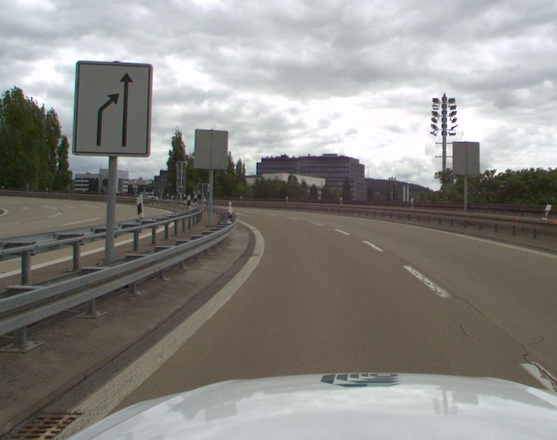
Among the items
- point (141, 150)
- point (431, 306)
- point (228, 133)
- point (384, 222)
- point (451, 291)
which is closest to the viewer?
point (431, 306)

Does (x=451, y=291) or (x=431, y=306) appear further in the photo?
(x=451, y=291)

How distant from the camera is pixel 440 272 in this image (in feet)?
28.6

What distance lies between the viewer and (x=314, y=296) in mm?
7374

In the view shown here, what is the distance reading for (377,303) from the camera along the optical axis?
660cm

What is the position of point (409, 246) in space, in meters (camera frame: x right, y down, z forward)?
(3.88, 0.78, 13.45)

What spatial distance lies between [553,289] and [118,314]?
6233 millimetres

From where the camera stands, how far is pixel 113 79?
8658mm

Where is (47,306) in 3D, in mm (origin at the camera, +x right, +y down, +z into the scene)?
(-2123, 794, 4931)

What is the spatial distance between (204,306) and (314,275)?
287 cm

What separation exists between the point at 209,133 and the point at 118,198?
40.9 metres

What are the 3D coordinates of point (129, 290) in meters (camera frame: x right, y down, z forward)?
(-2.27, 1.08, 7.97)

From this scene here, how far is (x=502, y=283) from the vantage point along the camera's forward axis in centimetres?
741

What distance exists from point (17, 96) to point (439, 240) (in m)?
76.9

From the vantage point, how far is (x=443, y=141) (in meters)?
51.3

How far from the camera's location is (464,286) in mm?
7446

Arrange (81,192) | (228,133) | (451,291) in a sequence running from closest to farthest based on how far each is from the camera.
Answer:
(451,291)
(228,133)
(81,192)

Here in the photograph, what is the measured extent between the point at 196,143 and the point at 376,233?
25.9ft

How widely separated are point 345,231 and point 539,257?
10.7 metres

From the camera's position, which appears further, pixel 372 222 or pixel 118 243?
pixel 372 222

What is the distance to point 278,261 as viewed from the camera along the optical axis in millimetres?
11714

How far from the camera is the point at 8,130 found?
73013mm

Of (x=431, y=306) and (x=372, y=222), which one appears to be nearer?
(x=431, y=306)
